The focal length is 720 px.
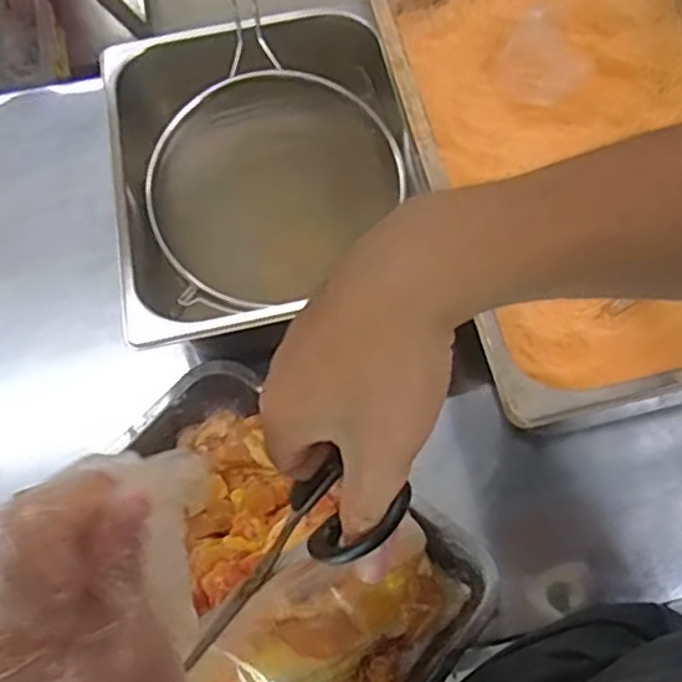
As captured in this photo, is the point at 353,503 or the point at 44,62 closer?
the point at 353,503

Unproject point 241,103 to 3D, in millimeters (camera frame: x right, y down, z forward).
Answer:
(-93, -229, 733)

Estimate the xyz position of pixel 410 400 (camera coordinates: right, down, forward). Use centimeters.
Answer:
(2.8, 2.4, 28.2)

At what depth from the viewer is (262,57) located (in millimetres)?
691

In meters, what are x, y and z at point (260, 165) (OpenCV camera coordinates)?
(-0.075, -0.167, 0.720)

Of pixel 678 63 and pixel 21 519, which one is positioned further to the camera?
pixel 678 63

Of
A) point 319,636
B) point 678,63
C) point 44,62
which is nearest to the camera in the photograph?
point 319,636

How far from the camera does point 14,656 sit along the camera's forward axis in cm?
24.3

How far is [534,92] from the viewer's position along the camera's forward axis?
0.71m

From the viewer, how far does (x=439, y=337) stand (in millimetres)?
279

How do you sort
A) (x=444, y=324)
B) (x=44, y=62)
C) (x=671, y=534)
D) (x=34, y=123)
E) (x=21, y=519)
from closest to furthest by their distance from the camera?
(x=21, y=519), (x=444, y=324), (x=671, y=534), (x=34, y=123), (x=44, y=62)

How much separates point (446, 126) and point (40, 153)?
1.393 ft

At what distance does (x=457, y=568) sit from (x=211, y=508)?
19.5 centimetres

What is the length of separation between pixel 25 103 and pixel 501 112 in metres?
0.51

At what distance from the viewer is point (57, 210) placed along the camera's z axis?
768mm

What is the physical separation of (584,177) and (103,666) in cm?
24.4

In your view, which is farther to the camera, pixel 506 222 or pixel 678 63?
pixel 678 63

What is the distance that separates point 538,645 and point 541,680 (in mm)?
61

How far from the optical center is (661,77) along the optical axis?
2.308 feet

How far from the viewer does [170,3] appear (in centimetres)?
229.9

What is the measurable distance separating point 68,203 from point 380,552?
60.0 cm

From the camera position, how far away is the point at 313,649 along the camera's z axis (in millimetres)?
364

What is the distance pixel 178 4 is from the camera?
7.566 feet
